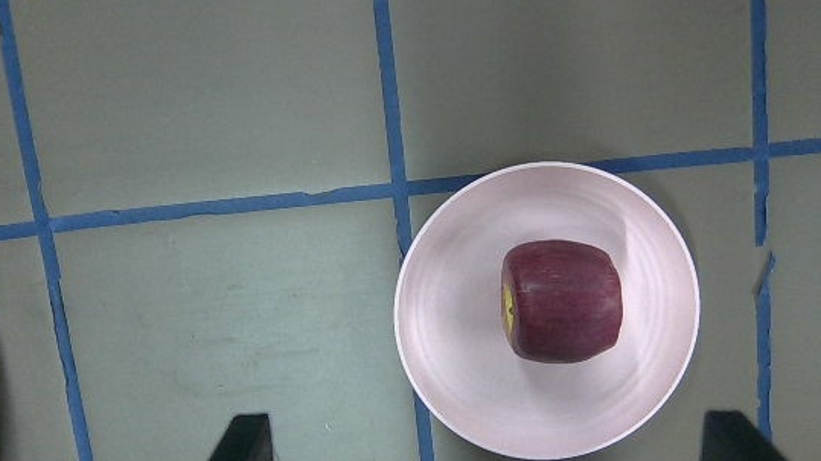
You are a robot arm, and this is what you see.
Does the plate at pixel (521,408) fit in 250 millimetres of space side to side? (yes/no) yes
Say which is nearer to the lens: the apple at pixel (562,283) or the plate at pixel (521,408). the apple
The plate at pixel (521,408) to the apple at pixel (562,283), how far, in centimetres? roughly 12.5 centimetres
